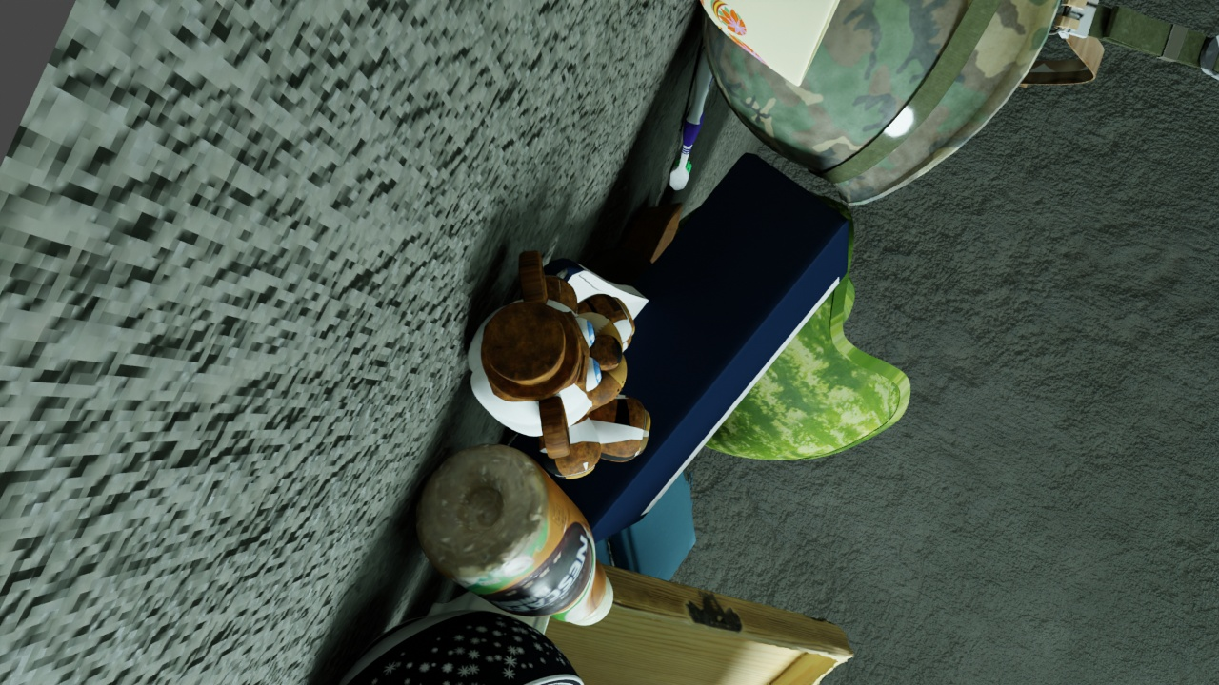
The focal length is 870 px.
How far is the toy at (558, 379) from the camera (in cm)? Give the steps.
Edge pixels: (560, 277), (562, 478)
Real size: about 8.0 cm
Size in the image = sqrt((562 - 560)^2 + (478 - 277)^2) = 201 px
Depth = focal length * real size / size in the image = 870 * 8.0 / 201 = 34.6 cm
